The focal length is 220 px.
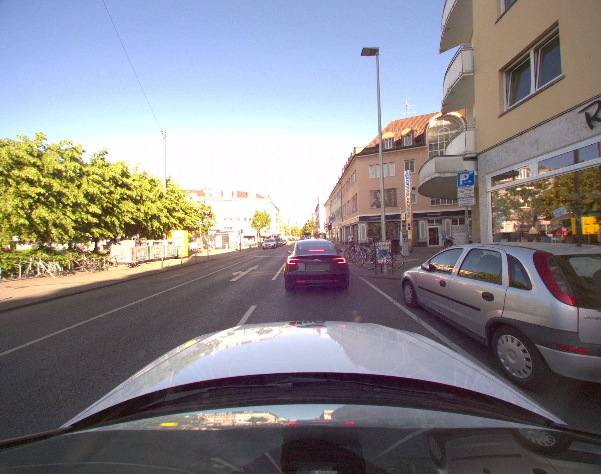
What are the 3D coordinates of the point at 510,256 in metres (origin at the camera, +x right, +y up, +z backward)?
(2.28, -0.23, -2.49)

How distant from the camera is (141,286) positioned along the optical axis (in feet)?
26.9

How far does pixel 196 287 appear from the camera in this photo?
23.9ft

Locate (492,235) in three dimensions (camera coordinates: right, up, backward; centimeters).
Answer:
(673, 2, -807)

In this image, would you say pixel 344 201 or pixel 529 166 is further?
pixel 344 201

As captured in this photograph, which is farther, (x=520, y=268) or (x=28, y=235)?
(x=28, y=235)

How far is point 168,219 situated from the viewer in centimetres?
1928

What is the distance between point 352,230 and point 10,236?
30.0 metres

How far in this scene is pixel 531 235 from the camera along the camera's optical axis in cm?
818

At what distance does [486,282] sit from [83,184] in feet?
56.3

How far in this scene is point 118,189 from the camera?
14.2 meters

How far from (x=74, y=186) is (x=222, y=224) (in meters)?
69.8

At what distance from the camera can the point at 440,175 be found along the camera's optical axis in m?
8.69

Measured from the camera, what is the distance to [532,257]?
7.60 ft

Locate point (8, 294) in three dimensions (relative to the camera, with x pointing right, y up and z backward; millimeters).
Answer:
(-9650, -1881, -7337)

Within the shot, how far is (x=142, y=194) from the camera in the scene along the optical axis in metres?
16.1

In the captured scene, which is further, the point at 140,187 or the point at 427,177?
the point at 140,187

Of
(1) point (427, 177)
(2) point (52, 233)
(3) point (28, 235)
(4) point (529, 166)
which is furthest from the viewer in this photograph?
(2) point (52, 233)

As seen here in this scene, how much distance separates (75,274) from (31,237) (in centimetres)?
230

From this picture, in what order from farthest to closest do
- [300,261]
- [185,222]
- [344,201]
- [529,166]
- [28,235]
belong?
[344,201]
[185,222]
[28,235]
[529,166]
[300,261]

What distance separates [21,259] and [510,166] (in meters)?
20.0

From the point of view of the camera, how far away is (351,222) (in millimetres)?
31519

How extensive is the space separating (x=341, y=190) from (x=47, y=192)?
35361mm
